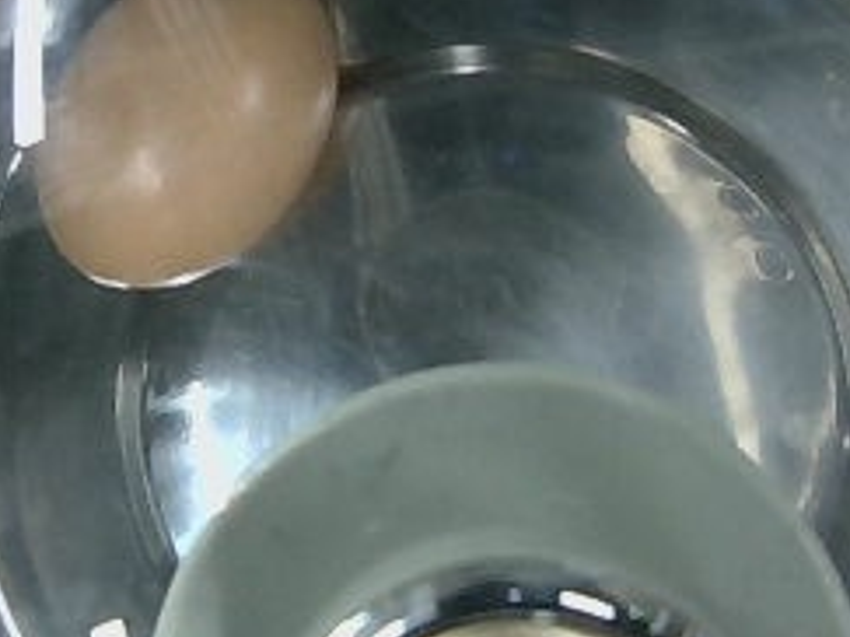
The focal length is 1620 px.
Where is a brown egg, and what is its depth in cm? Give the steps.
Location: (190, 110)
Opposite edges: (75, 60), (301, 185)
Size in pixels = sqrt((301 - 75)^2 + (185 - 60)^2) = 258 px
Real size: about 4.2 cm
Distance = focal length * real size / size in pixels = 1620 * 4.2 / 258 = 26.4 cm
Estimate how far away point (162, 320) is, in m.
0.291
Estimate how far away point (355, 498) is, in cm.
17.3
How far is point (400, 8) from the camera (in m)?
0.263
